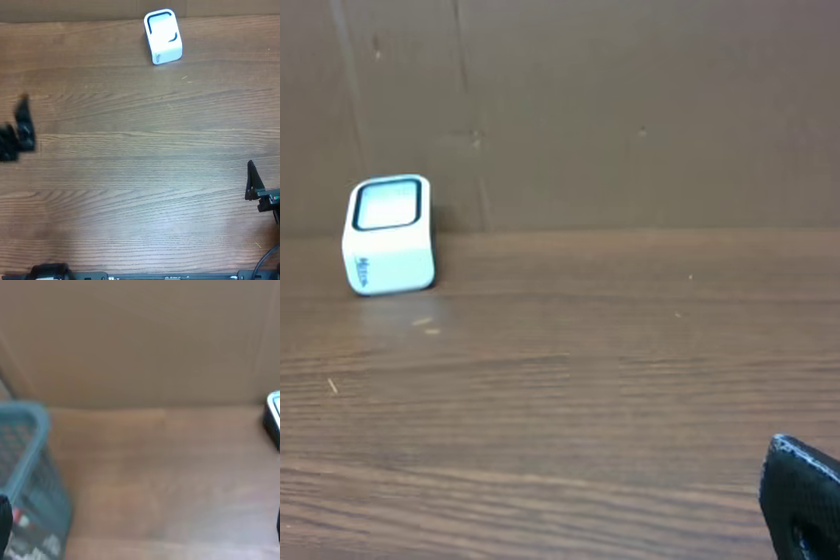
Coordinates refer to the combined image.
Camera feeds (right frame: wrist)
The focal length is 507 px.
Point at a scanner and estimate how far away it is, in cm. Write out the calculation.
Position in the image: (391, 235)
Opposite edges: (342, 238), (433, 232)
Size in the image = √((433 − 342)² + (238 − 232)²) = 91 px
Real size ≈ 9.3 cm
Depth = focal length × real size / size in the image = 507 × 9.3 / 91 = 51.8 cm
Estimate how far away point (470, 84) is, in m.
0.58
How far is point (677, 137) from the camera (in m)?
0.56
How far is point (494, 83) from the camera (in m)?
0.57
